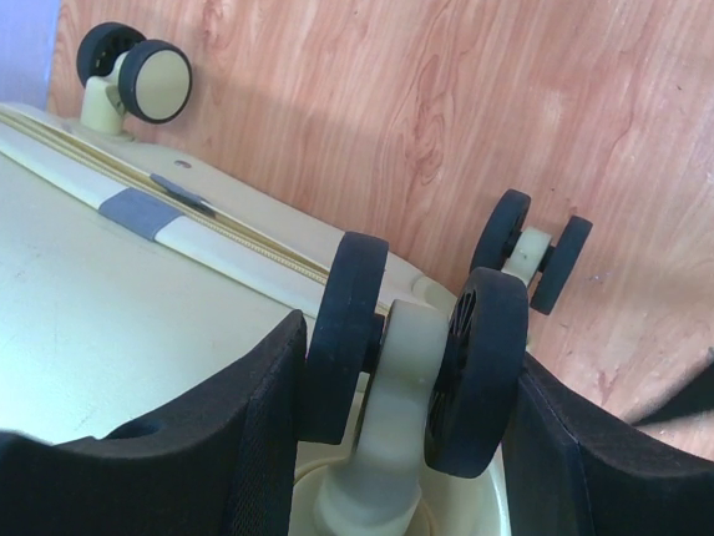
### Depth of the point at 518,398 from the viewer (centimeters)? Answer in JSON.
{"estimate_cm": 10.4}

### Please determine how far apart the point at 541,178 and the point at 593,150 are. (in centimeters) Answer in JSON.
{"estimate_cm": 3.5}

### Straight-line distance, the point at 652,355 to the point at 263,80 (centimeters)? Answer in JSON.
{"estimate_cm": 32.4}

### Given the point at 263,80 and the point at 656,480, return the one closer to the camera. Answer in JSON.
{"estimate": "point at 656,480"}

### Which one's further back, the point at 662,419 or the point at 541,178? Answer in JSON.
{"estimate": "point at 541,178"}

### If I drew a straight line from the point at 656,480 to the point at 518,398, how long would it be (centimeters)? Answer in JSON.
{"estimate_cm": 6.2}

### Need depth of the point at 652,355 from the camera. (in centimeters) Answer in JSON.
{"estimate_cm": 31.0}

